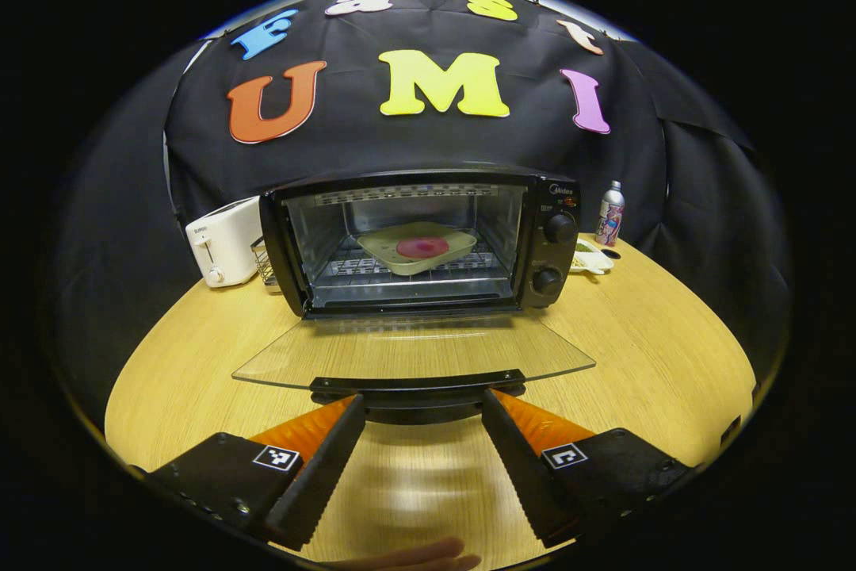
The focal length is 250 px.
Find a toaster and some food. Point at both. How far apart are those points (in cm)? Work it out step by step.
Toaster: at (225, 243), depth ≈ 33.7 cm
Food: at (422, 247), depth ≈ 33.9 cm
Gap across the image ≈ 34.9 cm
Depth gap = 33.9 - 33.7 = 0.2 cm
Straight-line distance = √(gap across the image² + depth gap²) = √(34.9² + 0.2²) = 34.9 cm
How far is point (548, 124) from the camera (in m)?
0.53
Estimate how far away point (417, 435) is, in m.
0.18
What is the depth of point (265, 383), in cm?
21.8
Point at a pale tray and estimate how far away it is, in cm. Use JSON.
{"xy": [460, 241], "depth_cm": 35.3}
